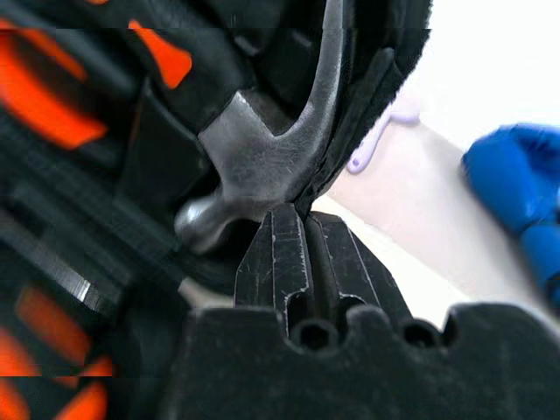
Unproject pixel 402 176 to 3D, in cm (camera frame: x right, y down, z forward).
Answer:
(11.1, -2.8, 31.1)

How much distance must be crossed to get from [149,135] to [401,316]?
0.105 metres

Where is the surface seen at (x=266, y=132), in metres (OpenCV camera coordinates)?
(-0.003, -0.023, 0.104)

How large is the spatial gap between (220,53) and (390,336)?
0.088 m

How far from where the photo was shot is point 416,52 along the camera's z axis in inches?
2.92

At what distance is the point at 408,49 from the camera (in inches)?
3.01

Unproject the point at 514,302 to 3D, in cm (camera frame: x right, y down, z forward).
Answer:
(17.1, 6.8, 24.9)

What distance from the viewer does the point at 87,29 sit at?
0.109 m

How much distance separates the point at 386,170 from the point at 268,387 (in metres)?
0.282

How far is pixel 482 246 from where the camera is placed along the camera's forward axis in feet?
0.927

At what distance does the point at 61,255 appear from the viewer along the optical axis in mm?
126

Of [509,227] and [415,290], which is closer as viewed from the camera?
[415,290]

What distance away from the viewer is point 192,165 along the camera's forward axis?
0.125 m

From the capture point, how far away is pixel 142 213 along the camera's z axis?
0.477ft

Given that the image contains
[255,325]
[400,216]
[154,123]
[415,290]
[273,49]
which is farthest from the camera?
[400,216]

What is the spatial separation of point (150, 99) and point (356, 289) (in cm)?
9.4

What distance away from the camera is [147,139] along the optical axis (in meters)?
0.128

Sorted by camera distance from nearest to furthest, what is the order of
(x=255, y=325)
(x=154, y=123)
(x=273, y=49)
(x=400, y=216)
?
(x=255, y=325)
(x=273, y=49)
(x=154, y=123)
(x=400, y=216)

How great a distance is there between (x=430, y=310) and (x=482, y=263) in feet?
0.303

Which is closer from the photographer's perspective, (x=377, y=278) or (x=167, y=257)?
(x=377, y=278)

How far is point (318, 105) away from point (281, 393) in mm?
69

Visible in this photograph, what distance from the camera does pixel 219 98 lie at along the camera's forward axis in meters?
0.107
